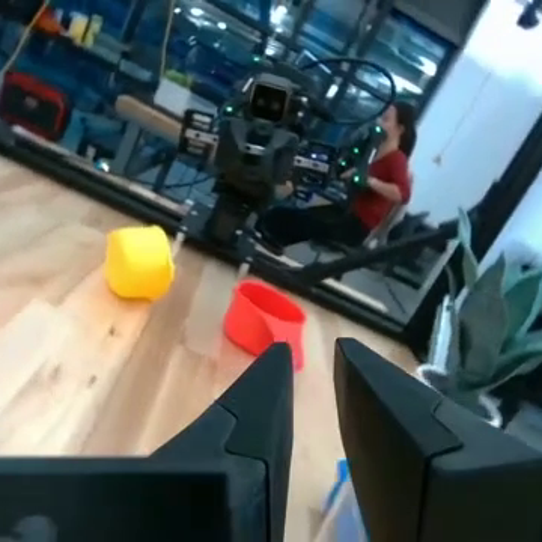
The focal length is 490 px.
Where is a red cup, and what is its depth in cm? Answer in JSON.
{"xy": [264, 316], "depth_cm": 51.9}
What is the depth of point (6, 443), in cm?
28.5
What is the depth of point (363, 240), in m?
2.573
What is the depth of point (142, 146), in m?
2.046
